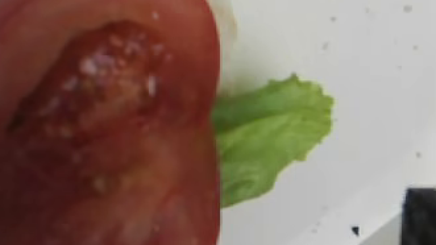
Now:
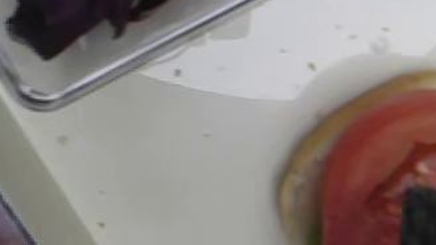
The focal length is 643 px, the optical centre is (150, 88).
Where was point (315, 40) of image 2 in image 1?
out of view
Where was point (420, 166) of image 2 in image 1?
[86, 65]
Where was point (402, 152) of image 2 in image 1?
[55, 45]
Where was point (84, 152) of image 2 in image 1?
out of view
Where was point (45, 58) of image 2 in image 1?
out of view
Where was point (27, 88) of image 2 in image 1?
out of view
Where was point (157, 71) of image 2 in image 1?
out of view
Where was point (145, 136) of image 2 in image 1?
out of view
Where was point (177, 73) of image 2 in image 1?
out of view
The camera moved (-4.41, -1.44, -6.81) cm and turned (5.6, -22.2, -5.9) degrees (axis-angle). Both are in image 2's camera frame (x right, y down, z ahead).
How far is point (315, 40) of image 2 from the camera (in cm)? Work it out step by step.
Match in image 1: out of view, so can't triangulate
Depth ≈ 20.8 cm
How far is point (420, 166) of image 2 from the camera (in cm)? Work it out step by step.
Match in image 1: (86, 65)
Lens distortion: small
Without the rotation = (86, 65) rotated by (-5.6, 22.2, 5.9) degrees = (340, 136)
Shift in x = 340 - 420 = -80 px
Pixels from centre = 340 - 150 = 190 px
Depth = (focal length × move right - pixels from centre × move ahead) / shift = (643 × (-4.41) - 190 × (-6.81)) / (-80) = (-2835.63 - (-1293.9)) / (-80) = -1541.73 / (-80) = 19.3 cm
